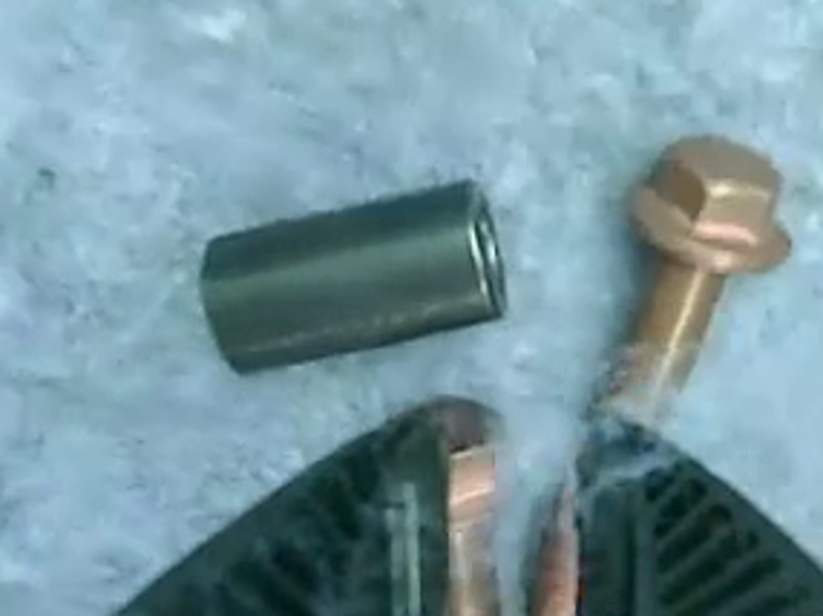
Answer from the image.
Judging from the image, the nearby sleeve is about 1.4 in long.
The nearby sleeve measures 0.7 in across.
